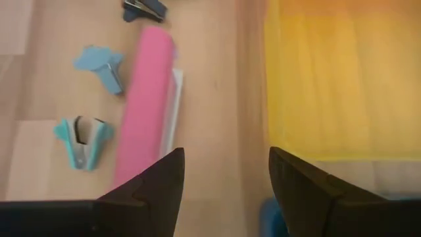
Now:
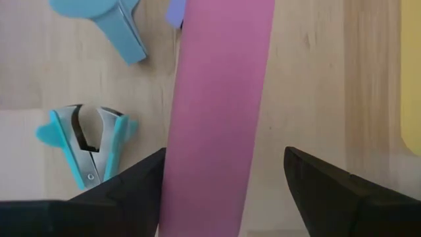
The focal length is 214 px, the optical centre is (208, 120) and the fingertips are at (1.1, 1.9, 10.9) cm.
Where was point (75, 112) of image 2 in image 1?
[76, 120]
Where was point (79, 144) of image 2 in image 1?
[76, 139]
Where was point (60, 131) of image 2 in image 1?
[66, 131]
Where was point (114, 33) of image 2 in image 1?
[104, 78]
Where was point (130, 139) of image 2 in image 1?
[108, 139]
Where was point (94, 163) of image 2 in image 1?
[83, 152]
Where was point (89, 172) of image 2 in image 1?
[80, 157]
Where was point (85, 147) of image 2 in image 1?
[79, 141]
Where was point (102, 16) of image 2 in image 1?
[98, 70]
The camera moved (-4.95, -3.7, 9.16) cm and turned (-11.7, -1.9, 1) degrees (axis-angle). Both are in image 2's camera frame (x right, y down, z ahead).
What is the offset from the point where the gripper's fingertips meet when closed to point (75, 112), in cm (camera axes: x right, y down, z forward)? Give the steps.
Match in image 1: (76, 120)
Lens distortion: small
With the camera's turn undone = (76, 120) rotated by (11.7, 1.9, -1) degrees = (83, 78)
Parallax in y = 78 - 112 = -34 px
Pixels from centre = 78 - 120 = -42 px
Depth = (focal length × move down - pixels from centre × move ahead) / parallax = (214 × (-3.7) - (-42) × 9.16) / (-34) = (-791.8 - (-384.72)) / (-34) = -407.08 / (-34) = 12.0 cm
Right of the camera = (x - centre x) × depth / focal length = (75 - 208) × 12.0 / 214 = -7.5 cm
Down from the camera = (y - centre y) × depth / focal length = (112 - 120) × 12.0 / 214 = -0.4 cm
From the fingertips = (right, down, depth) - fingertips = (-7.5, -0.4, 12.0) - (1.1, 1.9, 10.9) = (-8.6, -2.3, 1.1) cm
Between the fingers? no
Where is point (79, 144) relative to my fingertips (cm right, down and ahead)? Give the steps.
Match in image 1: (76, 139)
Lens distortion: small
With the camera's turn undone = (76, 139) rotated by (11.7, 1.9, -1) degrees = (85, 97)
Parallax in y = 97 - 144 = -47 px
Pixels from centre = 97 - 120 = -23 px
Depth = (focal length × move down - pixels from centre × move ahead) / parallax = (214 × (-3.7) - (-23) × 9.16) / (-47) = (-791.8 - (-210.68)) / (-47) = -581.12 / (-47) = 12.4 cm
Right of the camera = (x - centre x) × depth / focal length = (79 - 208) × 12.4 / 214 = -7.5 cm
Down from the camera = (y - centre y) × depth / focal length = (144 - 120) × 12.4 / 214 = 1.4 cm
From the fingertips = (right, down, depth) - fingertips = (-7.5, 1.4, 12.4) - (1.1, 1.9, 10.9) = (-8.6, -0.5, 1.5) cm
Between the fingers? no
